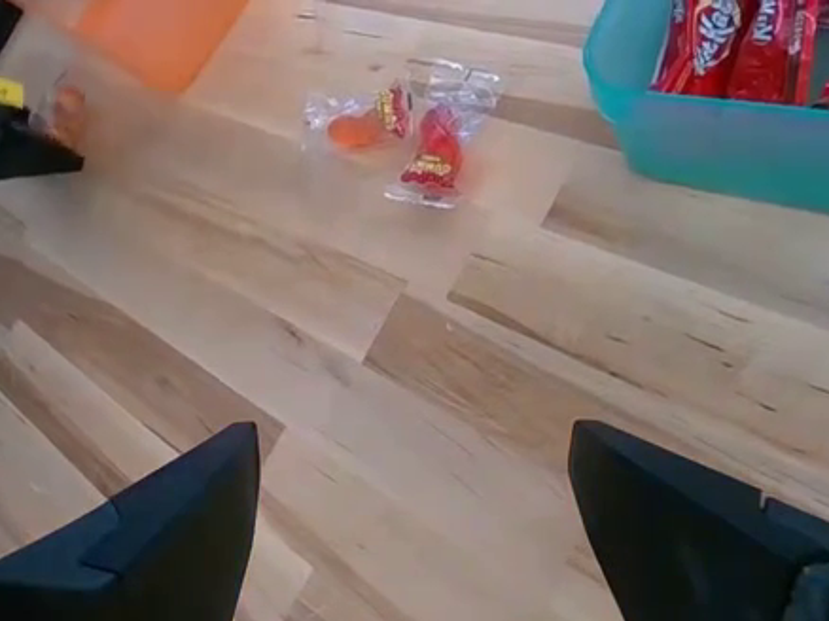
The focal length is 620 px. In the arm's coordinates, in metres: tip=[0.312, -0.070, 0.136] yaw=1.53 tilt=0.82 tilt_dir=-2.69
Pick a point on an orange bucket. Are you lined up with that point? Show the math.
Orange bucket: pixel (159, 36)
Where the gripper would land if lowered straight down: (573, 507)
Offset right in the picture ≈ -0.234 m
Offset up in the picture ≈ 0.317 m
Picture right, in the arm's axes = (cos(yaw), sin(yaw)) = (cos(1.53), sin(1.53)) = (0.041, 0.999)
Picture up, in the arm's axes = (-sin(yaw), cos(yaw)) = (-0.999, 0.041)
Move = offset right · picture right + offset up · picture up = -0.234 · (0.041, 0.999) + 0.317 · (-0.999, 0.041) = (-0.326, -0.221) m
Goal = tip + move = (0.312, -0.070) + (-0.326, -0.221) = (-0.014, -0.291) m
Length of the move = √((-0.326)² + (-0.221)²) = 0.394 m
Lined up (within 0.02 m)? 0.394 ≥ 0.02, so no
